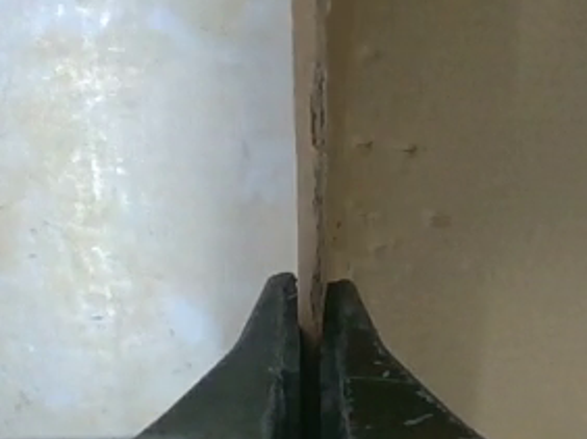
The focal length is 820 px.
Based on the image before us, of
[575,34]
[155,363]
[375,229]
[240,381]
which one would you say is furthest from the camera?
[155,363]

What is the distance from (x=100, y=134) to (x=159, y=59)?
0.022 meters

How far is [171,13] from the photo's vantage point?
165 mm

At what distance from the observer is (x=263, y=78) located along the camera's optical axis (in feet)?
0.543

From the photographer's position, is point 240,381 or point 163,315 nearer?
point 240,381

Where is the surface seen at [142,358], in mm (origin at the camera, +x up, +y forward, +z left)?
(-33, 195, 36)

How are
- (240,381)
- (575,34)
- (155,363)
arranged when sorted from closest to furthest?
(240,381) < (575,34) < (155,363)

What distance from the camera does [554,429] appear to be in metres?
0.181

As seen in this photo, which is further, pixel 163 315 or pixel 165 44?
pixel 163 315

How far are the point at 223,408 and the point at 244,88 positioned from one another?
0.092 meters

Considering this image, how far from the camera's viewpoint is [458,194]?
16.5 cm

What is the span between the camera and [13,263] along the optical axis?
19.2cm

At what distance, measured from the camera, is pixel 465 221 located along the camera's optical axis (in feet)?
0.549

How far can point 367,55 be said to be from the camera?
0.159 m

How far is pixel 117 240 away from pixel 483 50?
0.090 meters

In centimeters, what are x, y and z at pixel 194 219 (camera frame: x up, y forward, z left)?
(0.0, 18.0, 2.2)

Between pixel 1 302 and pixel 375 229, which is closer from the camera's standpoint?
pixel 375 229

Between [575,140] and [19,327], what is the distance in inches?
5.28

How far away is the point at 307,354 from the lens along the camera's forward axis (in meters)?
0.108

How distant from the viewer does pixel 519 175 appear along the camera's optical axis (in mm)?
162

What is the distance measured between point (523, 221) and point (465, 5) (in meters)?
0.046

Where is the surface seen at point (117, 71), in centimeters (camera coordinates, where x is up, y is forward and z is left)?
(3.1, 17.1, 3.7)
